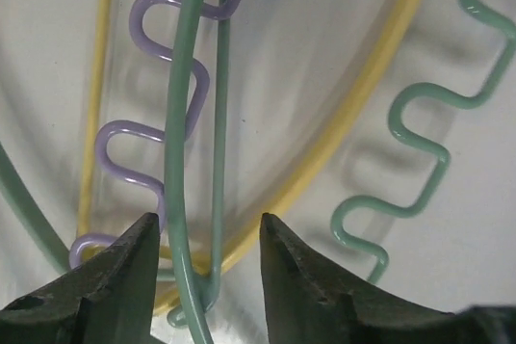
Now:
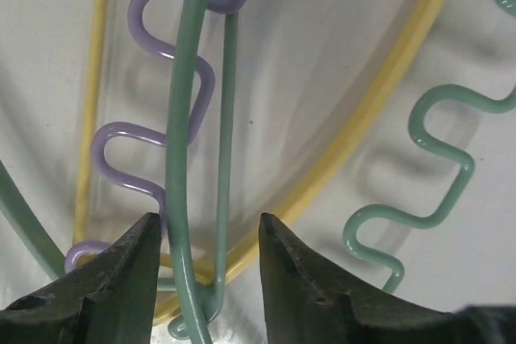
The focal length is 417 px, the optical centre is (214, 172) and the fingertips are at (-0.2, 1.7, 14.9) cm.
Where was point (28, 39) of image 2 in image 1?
[36, 45]
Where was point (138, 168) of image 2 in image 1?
[138, 163]
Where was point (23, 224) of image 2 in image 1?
[31, 219]
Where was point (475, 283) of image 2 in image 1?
[456, 272]
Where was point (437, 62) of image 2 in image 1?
[413, 63]
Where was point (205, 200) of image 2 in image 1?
[201, 195]
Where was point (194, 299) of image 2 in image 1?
[193, 293]
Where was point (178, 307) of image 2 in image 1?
[177, 298]
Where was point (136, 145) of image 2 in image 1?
[136, 141]
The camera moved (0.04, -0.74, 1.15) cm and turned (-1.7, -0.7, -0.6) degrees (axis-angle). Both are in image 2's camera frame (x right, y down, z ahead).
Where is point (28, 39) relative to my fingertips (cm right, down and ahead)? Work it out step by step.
Same point in image 1: (36, 45)
Lens distortion: small
Corrected for the turn = (36, 45) rotated by (1.7, 0.7, 0.6) degrees = (42, 30)
Disparity in x = 42 - 28 = 14 px
Pixels from centre = 42 - 214 = -172 px
Depth = (focal length * move right - pixels from centre * move ahead) / disparity = (417 * 0.04 - (-172) * 1.15) / 14 = (16.68 - (-197.8)) / 14 = 214.48 / 14 = 15.3 cm
Right of the camera = (x - centre x) * depth / focal length = (28 - 214) * 15.3 / 417 = -6.8 cm
Down from the camera = (y - centre y) * depth / focal length = (39 - 172) * 15.3 / 417 = -4.9 cm
From the fingertips = (right, down, depth) - fingertips = (-6.8, -4.9, 15.3) - (-0.2, 1.7, 14.9) = (-6.6, -6.6, 0.4) cm
Is that point where the fingertips would close? no
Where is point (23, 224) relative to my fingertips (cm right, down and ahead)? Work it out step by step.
Same point in image 1: (31, 219)
Lens distortion: small
Corrected for the turn = (31, 219) rotated by (1.7, 0.7, 0.6) degrees = (37, 204)
Disparity in y = 204 - 224 = -20 px
Pixels from centre = 204 - 172 = 32 px
Depth = (focal length * move down - pixels from centre * move ahead) / disparity = (417 * (-0.74) - 32 * 1.15) / (-20) = (-308.58 - 36.8) / (-20) = -345.38 / (-20) = 17.3 cm
Right of the camera = (x - centre x) * depth / focal length = (23 - 214) * 17.3 / 417 = -7.9 cm
Down from the camera = (y - centre y) * depth / focal length = (224 - 172) * 17.3 / 417 = 2.2 cm
From the fingertips = (right, down, depth) - fingertips = (-7.9, 2.2, 17.3) - (-0.2, 1.7, 14.9) = (-7.7, 0.5, 2.4) cm
Is that point where the fingertips would close? no
